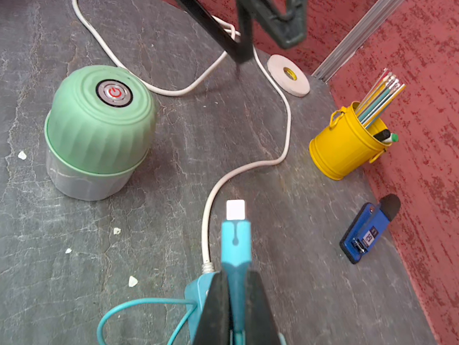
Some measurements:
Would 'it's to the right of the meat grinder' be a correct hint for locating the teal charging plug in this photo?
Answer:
yes
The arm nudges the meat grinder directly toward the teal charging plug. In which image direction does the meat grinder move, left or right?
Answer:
right
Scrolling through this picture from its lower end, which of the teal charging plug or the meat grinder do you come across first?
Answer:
the teal charging plug
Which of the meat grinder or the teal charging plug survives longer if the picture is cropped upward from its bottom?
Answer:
the meat grinder
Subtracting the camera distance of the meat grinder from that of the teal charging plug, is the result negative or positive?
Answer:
negative
